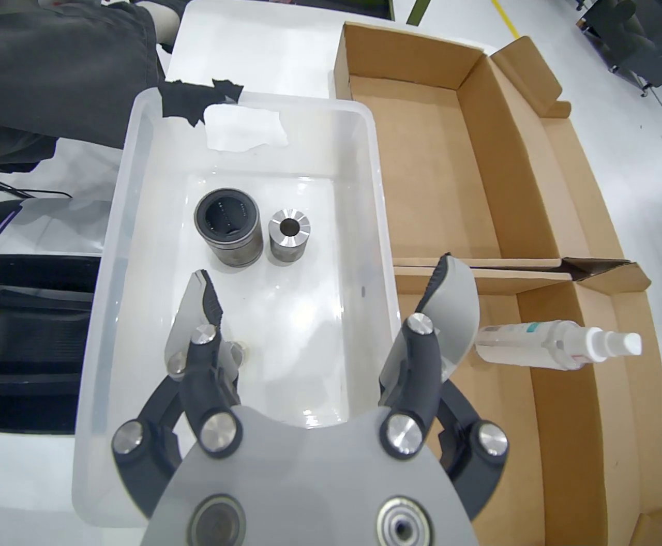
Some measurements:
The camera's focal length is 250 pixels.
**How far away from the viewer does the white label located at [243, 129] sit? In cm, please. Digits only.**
23

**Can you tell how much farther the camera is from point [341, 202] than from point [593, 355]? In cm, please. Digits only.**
13

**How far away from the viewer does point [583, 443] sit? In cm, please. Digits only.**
22

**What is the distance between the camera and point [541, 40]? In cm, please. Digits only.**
188

